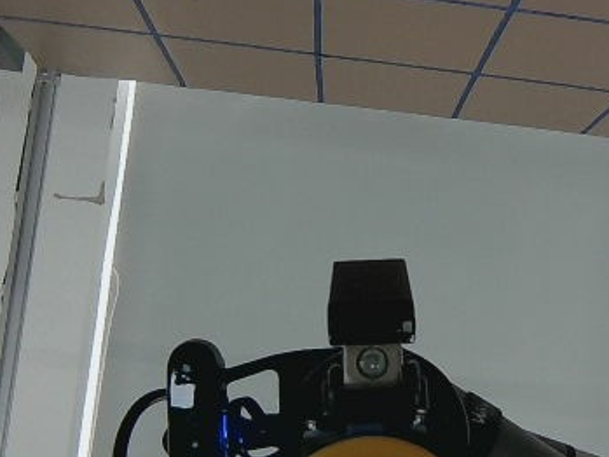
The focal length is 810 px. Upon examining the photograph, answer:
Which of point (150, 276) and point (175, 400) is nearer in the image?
point (175, 400)

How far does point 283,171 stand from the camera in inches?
93.20

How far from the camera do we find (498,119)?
1.397 meters

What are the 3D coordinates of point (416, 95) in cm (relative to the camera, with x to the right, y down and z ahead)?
(18.6, -22.3, 134.1)

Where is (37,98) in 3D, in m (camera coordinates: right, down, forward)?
(-0.433, -0.212, 1.395)

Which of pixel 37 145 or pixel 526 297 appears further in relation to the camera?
pixel 526 297

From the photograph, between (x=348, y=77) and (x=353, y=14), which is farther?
(x=348, y=77)

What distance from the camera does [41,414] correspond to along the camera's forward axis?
2328 mm

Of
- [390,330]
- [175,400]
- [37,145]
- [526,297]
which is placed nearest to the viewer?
[390,330]

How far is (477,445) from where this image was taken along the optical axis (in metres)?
0.431

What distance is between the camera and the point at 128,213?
2376mm

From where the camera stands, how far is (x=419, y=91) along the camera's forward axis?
1.319 m

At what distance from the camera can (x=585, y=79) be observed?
1.166m

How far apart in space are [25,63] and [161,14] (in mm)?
441

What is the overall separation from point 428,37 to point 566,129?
1.498 ft

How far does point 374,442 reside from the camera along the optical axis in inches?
6.70

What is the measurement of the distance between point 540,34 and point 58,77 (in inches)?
32.03

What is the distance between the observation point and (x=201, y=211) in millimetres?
2365

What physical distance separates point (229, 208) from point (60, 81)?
3.177 feet

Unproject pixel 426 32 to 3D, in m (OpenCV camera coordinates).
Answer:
(0.164, -0.263, 1.079)

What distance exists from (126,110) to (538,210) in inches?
48.28

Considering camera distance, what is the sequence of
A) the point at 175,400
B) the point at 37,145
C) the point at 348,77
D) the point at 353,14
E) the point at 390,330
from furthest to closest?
the point at 37,145, the point at 348,77, the point at 353,14, the point at 175,400, the point at 390,330

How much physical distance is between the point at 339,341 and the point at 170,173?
7.109ft
